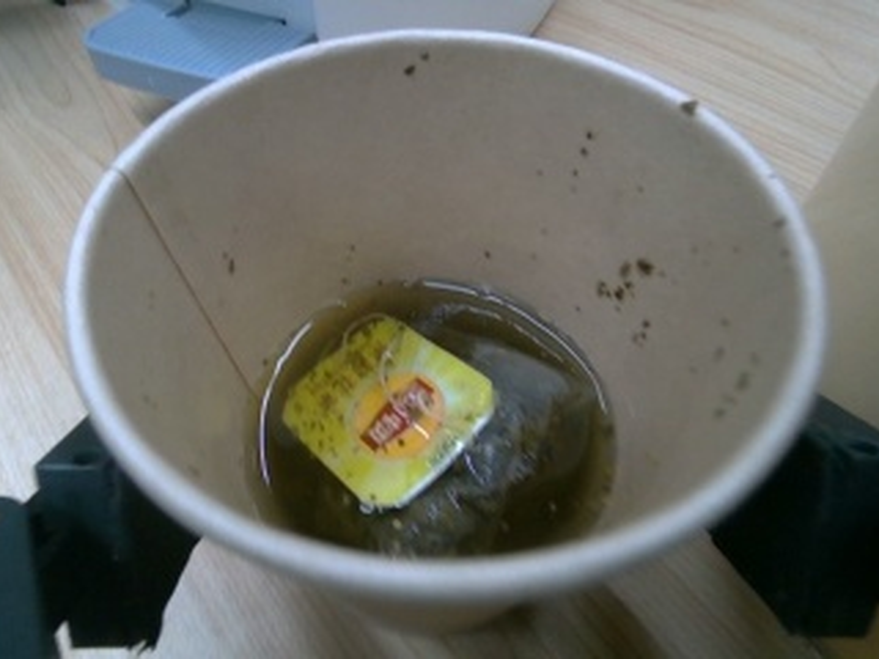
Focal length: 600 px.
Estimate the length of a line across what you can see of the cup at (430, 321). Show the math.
Physical size ≈ 6.4 cm
Endpoints: (104, 433), (790, 199)
Size in pixels = √((790 − 104)² + (433 − 199)²) = 725 px
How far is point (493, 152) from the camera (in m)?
0.08
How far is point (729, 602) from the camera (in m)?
0.11
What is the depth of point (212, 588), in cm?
11.8
